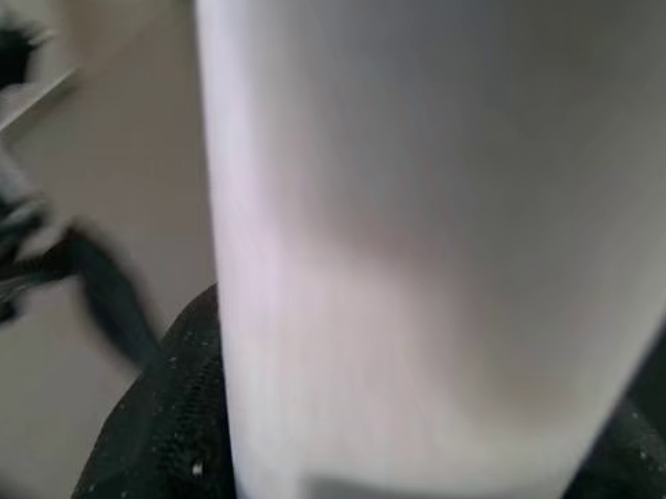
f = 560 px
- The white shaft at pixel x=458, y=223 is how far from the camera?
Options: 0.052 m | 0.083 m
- 0.052 m
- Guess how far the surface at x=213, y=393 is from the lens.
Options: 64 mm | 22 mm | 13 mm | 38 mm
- 64 mm
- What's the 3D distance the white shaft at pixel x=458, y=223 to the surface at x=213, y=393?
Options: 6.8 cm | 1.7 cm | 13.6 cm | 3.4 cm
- 3.4 cm
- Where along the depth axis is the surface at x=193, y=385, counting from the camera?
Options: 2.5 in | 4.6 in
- 2.5 in
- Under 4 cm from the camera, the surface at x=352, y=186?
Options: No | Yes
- No
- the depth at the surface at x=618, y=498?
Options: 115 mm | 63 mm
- 63 mm
